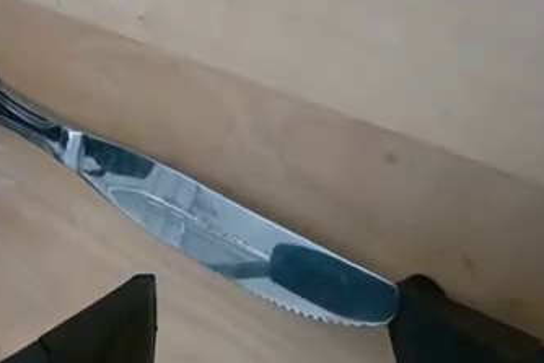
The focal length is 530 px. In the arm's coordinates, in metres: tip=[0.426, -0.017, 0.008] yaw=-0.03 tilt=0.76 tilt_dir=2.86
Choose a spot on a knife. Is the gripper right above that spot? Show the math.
Knife: at (235, 241)
Spot straight below the gripper: (300, 283)
Gap right in the image ≈ -0.018 m
Gap up in the image ≈ 0.006 m
Image right, in the arm's axes = (cos(yaw), sin(yaw)) = (cos(-0.03), sin(-0.03)) = (1.000, -0.030)
Image up, in the arm's axes = (-sin(yaw), cos(yaw)) = (0.030, 1.000)
Move = gap right * image right + gap up * image up = -0.018 * (1.000, -0.030) + 0.006 * (0.030, 1.000) = (-0.018, 0.007) m
Target = tip + move = (0.426, -0.017) + (-0.018, 0.007) = (0.408, -0.010) m
Distance to move = sqrt((-0.018)^2 + 0.007^2) = 0.019 m
Lined up (within 0.02 m)? 0.019 < 0.02, so yes
